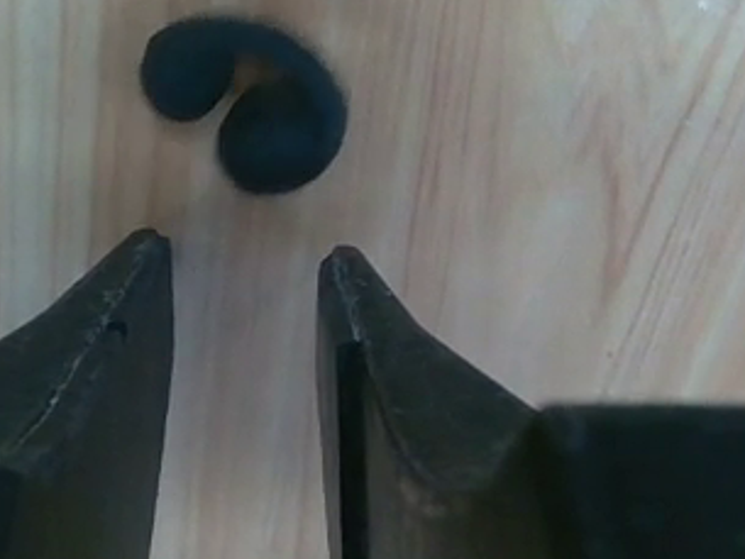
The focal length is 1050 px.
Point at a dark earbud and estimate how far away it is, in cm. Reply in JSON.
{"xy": [282, 128], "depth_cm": 14.2}
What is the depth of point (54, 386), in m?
0.09
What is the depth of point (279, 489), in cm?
17.5
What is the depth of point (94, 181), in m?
0.14
